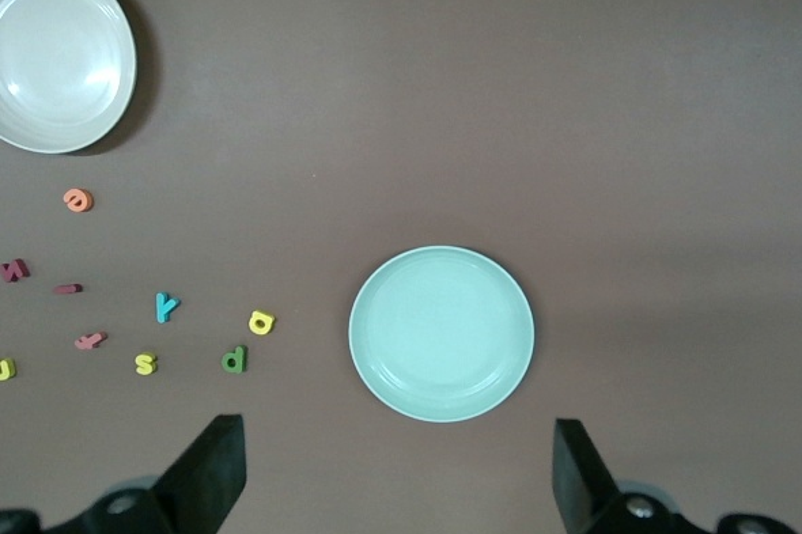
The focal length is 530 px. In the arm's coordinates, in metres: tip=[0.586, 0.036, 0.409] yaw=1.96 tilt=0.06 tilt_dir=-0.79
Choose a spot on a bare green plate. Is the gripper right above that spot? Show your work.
Bare green plate: pixel (441, 333)
Spot straight below the gripper: (446, 240)
Offset right in the picture ≈ -0.007 m
Offset up in the picture ≈ -0.104 m
Picture right, in the arm's axes = (cos(yaw), sin(yaw)) = (cos(1.96), sin(1.96)) = (-0.379, 0.925)
Picture up, in the arm's axes = (-sin(yaw), cos(yaw)) = (-0.925, -0.379)
Move = offset right · picture right + offset up · picture up = -0.007 · (-0.379, 0.925) + (-0.104) · (-0.925, -0.379) = (0.099, 0.033) m
Goal = tip + move = (0.586, 0.036) + (0.099, 0.033) = (0.685, 0.069) m
Distance to move = √(0.099² + 0.033²) = 0.104 m
Lined up (within 0.02 m)? 0.104 ≥ 0.02, so no
